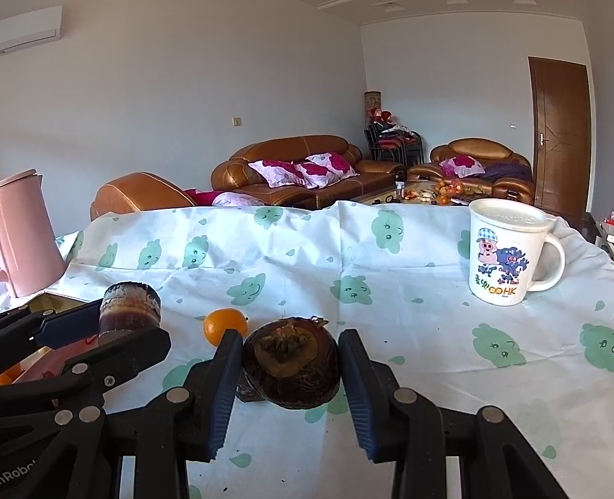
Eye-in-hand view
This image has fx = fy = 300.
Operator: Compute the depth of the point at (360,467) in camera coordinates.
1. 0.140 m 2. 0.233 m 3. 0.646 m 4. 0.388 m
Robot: 1. 0.140 m
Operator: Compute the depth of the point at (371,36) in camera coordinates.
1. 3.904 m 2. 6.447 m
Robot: 1. 3.904 m
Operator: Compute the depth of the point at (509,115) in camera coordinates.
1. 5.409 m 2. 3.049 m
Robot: 2. 3.049 m
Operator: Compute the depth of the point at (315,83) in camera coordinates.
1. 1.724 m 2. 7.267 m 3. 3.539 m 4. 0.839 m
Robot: 3. 3.539 m
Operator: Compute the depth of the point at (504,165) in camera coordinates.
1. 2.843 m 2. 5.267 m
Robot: 1. 2.843 m
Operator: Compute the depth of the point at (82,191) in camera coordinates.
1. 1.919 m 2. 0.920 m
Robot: 1. 1.919 m
